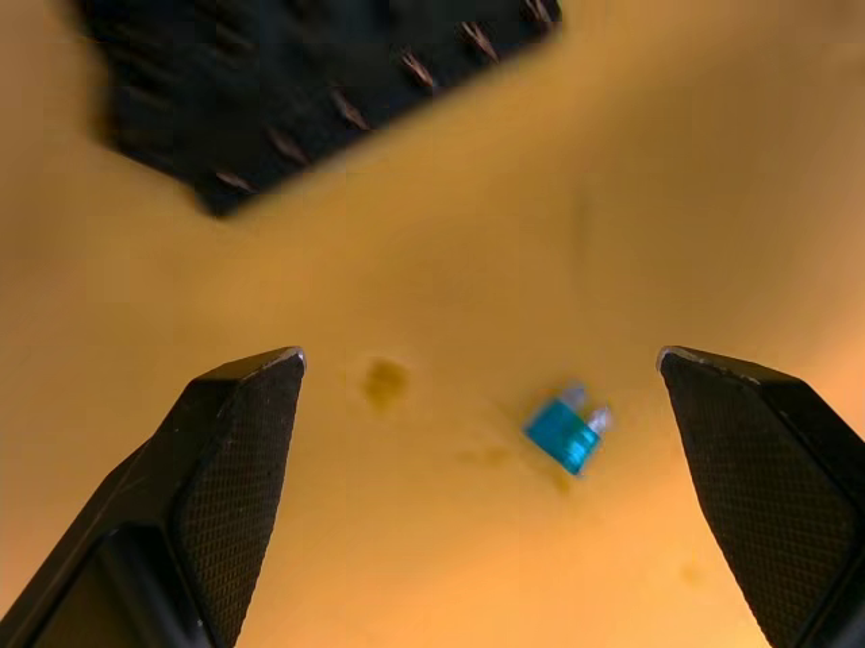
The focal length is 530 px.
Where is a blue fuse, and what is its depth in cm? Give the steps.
Location: (564, 429)
Endpoints: (545, 404), (597, 448)
Apparent size = √((597 - 545)² + (448 - 404)²) = 68 px
Real size ≈ 1.8 cm
Distance = focal length × real size / apparent size = 530 × 1.8 / 68 = 14.0 cm
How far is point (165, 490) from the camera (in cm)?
5.8
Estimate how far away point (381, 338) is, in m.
0.128
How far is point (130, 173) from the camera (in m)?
0.113
